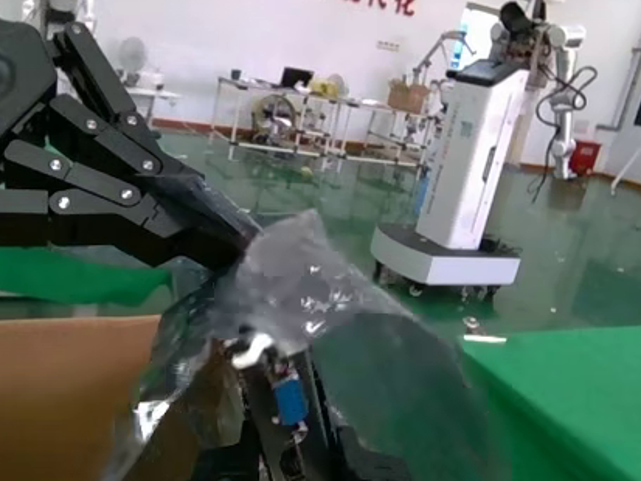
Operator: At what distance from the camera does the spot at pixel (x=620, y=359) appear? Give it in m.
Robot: Roughly 1.0 metres from the viewpoint.
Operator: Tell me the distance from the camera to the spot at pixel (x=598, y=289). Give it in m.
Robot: Estimated at 3.7 metres.
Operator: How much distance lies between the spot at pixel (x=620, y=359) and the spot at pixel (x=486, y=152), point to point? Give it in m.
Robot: Roughly 2.0 metres.
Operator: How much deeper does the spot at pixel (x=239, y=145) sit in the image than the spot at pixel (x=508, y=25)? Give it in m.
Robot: 2.2 metres behind.
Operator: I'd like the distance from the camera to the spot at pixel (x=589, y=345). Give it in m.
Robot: Maybe 1.1 metres.
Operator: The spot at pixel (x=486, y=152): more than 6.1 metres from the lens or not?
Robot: no
